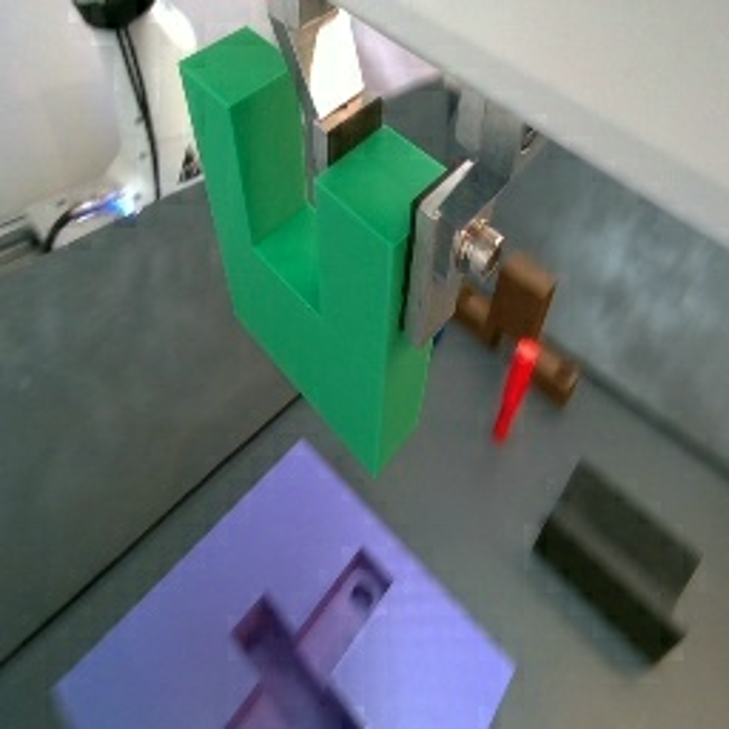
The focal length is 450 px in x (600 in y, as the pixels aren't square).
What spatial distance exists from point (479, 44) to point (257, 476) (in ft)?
1.417

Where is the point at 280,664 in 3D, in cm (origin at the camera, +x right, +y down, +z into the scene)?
(-6.0, 17.8, 35.4)

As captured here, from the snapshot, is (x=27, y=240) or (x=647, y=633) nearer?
(x=647, y=633)

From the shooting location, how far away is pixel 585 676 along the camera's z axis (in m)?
0.380

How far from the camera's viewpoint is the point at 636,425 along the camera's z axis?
0.545m

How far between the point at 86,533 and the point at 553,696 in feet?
1.358

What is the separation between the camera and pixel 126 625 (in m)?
0.324

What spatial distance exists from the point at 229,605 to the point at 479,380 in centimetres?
36.6

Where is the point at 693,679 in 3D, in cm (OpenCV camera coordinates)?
(29.4, 20.3, 38.5)

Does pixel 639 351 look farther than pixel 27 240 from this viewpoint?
No

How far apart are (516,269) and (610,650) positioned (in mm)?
312

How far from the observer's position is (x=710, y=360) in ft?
1.730

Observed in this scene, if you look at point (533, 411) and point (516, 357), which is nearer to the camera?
point (516, 357)

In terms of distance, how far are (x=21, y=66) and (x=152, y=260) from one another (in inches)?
17.98

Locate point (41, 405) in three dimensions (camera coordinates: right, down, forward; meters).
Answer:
(-0.266, 0.024, 0.374)

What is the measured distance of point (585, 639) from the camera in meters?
0.397

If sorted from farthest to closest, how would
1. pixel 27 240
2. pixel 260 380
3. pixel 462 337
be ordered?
pixel 27 240
pixel 462 337
pixel 260 380

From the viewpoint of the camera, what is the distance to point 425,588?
1.170 feet

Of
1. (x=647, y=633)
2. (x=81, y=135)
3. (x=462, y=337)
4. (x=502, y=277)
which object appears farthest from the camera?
(x=81, y=135)

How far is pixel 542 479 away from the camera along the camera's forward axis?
49.0cm

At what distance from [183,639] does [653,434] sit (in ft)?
1.778

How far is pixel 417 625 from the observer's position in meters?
0.340

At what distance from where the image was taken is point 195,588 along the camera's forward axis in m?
0.343
